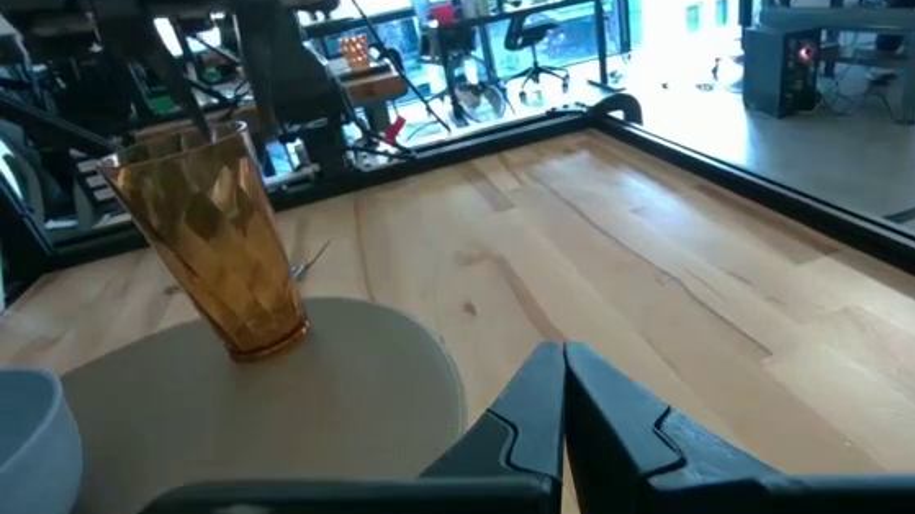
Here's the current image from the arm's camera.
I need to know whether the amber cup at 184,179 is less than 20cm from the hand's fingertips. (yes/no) No.
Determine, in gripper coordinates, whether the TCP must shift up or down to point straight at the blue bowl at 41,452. down
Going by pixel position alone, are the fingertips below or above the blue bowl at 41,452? Above.
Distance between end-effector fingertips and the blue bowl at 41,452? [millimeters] 274
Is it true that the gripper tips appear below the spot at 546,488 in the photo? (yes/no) No.
